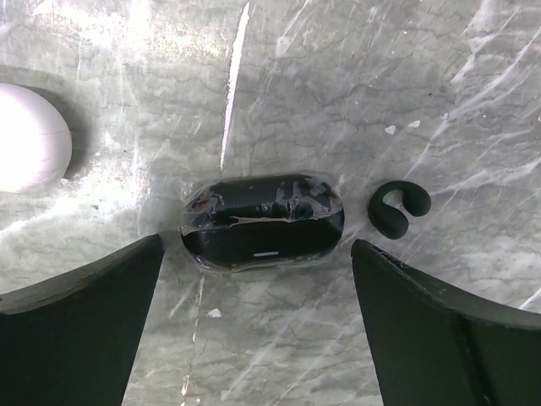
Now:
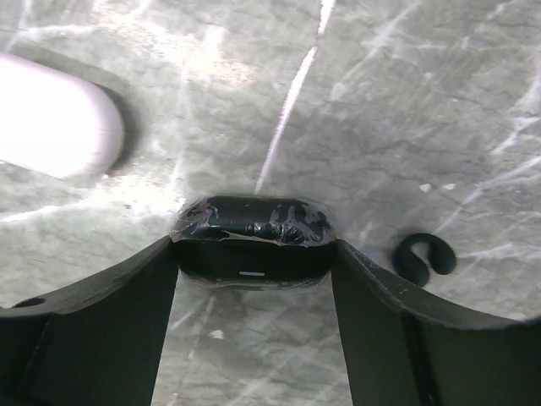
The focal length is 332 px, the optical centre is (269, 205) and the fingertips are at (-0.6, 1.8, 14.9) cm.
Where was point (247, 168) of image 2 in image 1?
[207, 145]
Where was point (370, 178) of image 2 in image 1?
[334, 131]
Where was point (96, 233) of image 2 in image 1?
[71, 239]
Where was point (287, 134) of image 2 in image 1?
[240, 102]
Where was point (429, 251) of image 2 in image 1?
[402, 198]
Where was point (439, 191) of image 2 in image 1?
[405, 131]
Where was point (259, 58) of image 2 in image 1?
[193, 26]
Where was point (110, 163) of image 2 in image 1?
[65, 167]
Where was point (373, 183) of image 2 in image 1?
[337, 135]
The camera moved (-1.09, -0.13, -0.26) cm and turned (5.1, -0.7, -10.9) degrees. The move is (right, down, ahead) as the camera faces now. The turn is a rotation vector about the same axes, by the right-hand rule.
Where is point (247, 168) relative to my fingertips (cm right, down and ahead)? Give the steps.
In image 1: (207, 145)
Lens distortion: small
With the camera's turn undone = (207, 145) rotated by (-5.1, 0.7, 10.9) degrees = (221, 165)
Shift in x = 221 - 247 = -26 px
Pixels from centre = 221 - 269 = -48 px
Depth = (focal length * move right - pixels from centre * move ahead) / shift = (332 * (-1.09) - (-48) * (-0.26)) / (-26) = (-361.88 - 12.48) / (-26) = -374.36 / (-26) = 14.4 cm
Right of the camera = (x - centre x) * depth / focal length = (247 - 269) * 14.4 / 332 = -1.0 cm
Down from the camera = (y - centre y) * depth / focal length = (168 - 205) * 14.4 / 332 = -1.6 cm
Offset = (right, down, depth) - fingertips = (-1.0, -1.6, 14.4) - (-0.6, 1.8, 14.9) = (-0.4, -3.4, -0.5) cm
Between the fingers? no
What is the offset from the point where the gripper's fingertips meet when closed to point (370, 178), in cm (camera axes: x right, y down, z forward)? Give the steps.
In image 1: (334, 131)
Lens distortion: small
With the camera's turn undone = (334, 131) rotated by (-5.1, 0.7, 10.9) degrees = (347, 175)
Shift in x = 347 - 370 = -23 px
Pixels from centre = 347 - 269 = 78 px
Depth = (focal length * move right - pixels from centre * move ahead) / shift = (332 * (-1.09) - 78 * (-0.26)) / (-23) = (-361.88 - (-20.28)) / (-23) = -341.6 / (-23) = 14.9 cm
Right of the camera = (x - centre x) * depth / focal length = (370 - 269) * 14.9 / 332 = 4.5 cm
Down from the camera = (y - centre y) * depth / focal length = (178 - 205) * 14.9 / 332 = -1.2 cm
Offset = (right, down, depth) - fingertips = (4.5, -1.2, 14.9) - (-0.6, 1.8, 14.9) = (5.1, -3.0, 0.0) cm
Between the fingers? no
